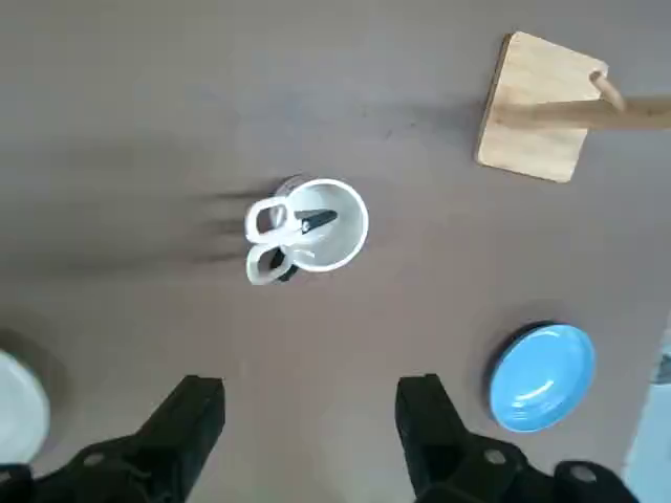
- depth separation the white mug at (353, 234) to the surface at (604, 279): 20.9 cm
- excess range of the surface at (617, 299) relative to the black edged scissors at (267, 244): 31.3 cm
- measured depth of the surface at (399, 82): 47.5 cm
- depth reading for the surface at (141, 112): 41.4 cm
- estimated depth of the surface at (371, 405): 60.4 cm
- the surface at (486, 385) range from camera: 65.4 cm
